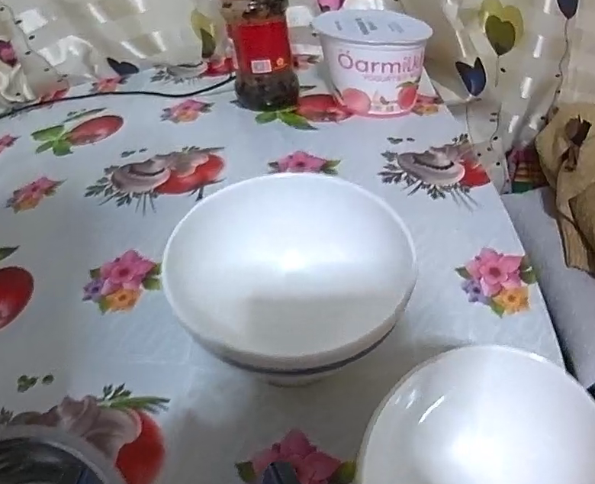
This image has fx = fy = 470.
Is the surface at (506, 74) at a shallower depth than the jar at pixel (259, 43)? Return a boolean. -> false
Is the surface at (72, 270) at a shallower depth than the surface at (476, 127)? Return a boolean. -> true
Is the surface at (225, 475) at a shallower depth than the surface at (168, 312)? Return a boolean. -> true
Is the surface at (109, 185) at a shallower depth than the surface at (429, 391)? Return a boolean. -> false
